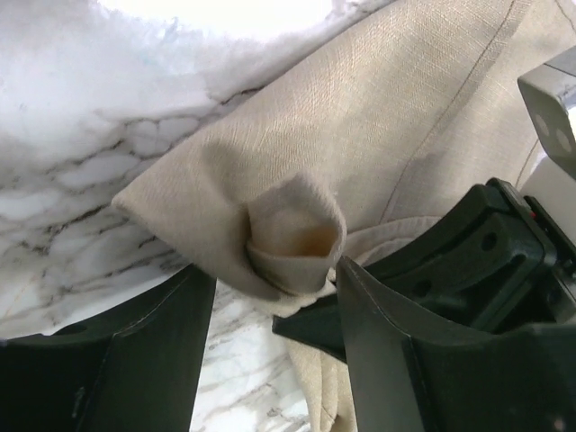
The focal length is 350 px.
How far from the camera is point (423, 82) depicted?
16.8 cm

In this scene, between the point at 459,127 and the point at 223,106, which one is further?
the point at 459,127

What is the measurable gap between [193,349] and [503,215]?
123mm

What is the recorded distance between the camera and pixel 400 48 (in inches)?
5.82

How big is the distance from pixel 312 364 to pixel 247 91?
178mm

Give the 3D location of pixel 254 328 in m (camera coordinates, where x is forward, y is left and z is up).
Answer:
(0.198, 0.020, -0.060)

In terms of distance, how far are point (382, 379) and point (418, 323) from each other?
1.4cm

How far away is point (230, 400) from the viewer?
217mm

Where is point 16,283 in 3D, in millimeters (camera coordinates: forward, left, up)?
(118, 92, -21)

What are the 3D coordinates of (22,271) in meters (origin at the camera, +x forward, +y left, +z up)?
(0.117, 0.090, -0.017)

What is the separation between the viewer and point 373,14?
0.14m

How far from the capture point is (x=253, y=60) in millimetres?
129

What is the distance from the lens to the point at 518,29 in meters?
0.20

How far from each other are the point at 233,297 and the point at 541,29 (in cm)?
24.0

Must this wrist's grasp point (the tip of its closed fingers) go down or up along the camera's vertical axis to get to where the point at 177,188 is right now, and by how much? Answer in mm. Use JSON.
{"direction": "up", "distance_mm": 29}

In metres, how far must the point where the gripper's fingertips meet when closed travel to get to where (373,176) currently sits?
0.07

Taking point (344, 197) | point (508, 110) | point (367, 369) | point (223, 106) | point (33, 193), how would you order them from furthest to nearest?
point (508, 110), point (344, 197), point (223, 106), point (33, 193), point (367, 369)

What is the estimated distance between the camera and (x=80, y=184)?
4.53 inches

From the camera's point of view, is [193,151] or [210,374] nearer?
[193,151]

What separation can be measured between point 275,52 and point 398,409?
0.12m

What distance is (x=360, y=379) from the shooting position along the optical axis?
9.7 centimetres

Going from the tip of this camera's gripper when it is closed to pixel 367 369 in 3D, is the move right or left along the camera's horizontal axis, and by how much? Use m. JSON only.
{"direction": "right", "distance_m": 0.026}

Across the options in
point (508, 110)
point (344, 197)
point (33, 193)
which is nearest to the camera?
point (33, 193)

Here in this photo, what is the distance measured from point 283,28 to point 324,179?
0.06 meters

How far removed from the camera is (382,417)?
0.246 ft

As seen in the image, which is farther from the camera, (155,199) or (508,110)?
(508,110)

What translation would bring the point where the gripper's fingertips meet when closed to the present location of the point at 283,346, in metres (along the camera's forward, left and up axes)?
(0.073, -0.002, -0.061)
